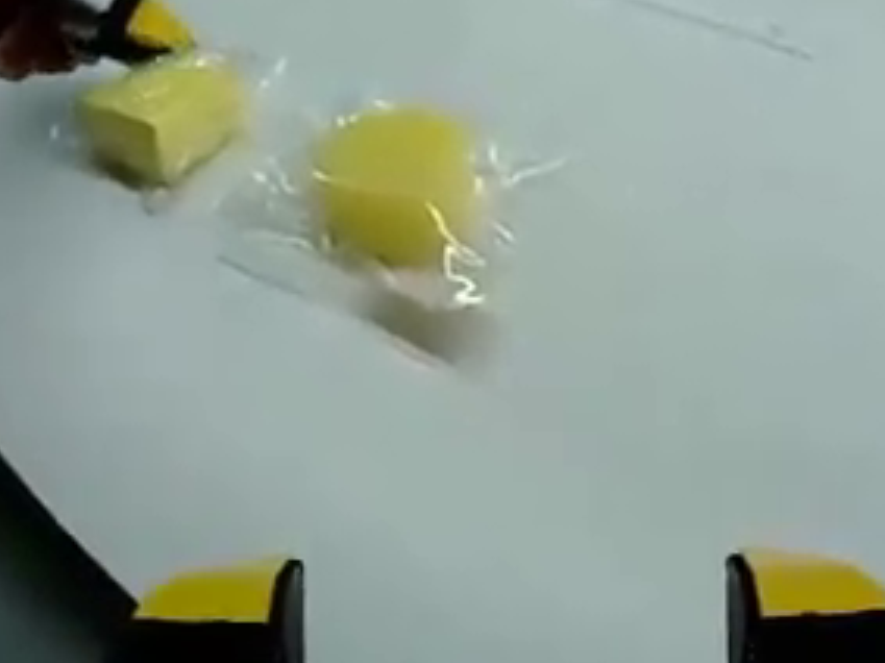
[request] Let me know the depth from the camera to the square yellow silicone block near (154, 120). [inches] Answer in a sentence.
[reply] The z-distance from the camera to the square yellow silicone block near (154, 120) is 12.5 inches.
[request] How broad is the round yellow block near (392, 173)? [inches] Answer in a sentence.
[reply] The estimated width of the round yellow block near (392, 173) is 2.9 inches.
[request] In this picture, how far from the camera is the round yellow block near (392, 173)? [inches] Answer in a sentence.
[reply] The round yellow block near (392, 173) has a depth from the camera of 11.5 inches.
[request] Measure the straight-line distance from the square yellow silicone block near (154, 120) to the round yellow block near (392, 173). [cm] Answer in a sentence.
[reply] Measured point to point, the square yellow silicone block near (154, 120) and the round yellow block near (392, 173) are 14.9 centimeters apart.
